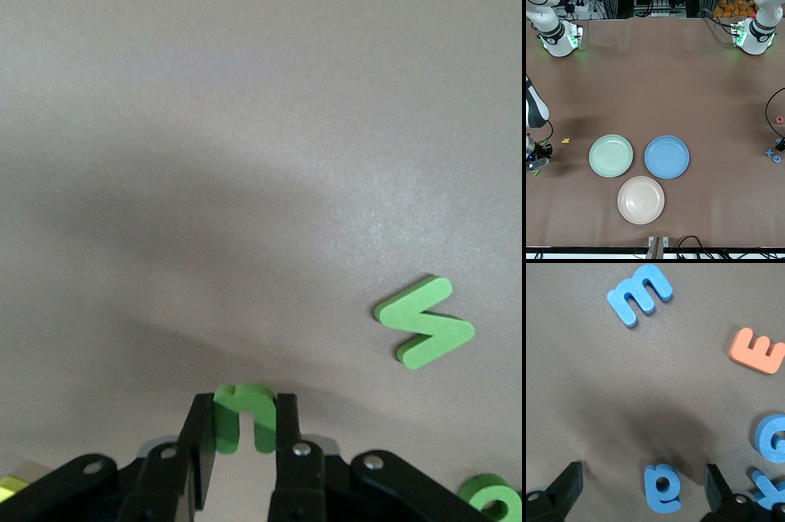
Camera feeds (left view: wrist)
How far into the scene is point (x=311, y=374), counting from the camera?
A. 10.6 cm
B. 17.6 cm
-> B.
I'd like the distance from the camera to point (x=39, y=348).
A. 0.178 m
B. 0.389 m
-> A.
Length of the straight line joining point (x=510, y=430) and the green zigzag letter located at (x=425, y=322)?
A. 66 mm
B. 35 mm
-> A.
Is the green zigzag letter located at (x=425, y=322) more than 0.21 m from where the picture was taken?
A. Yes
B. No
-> B.
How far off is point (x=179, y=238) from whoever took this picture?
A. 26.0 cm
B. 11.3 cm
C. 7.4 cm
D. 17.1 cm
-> D.
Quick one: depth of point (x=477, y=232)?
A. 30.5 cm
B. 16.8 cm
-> B.
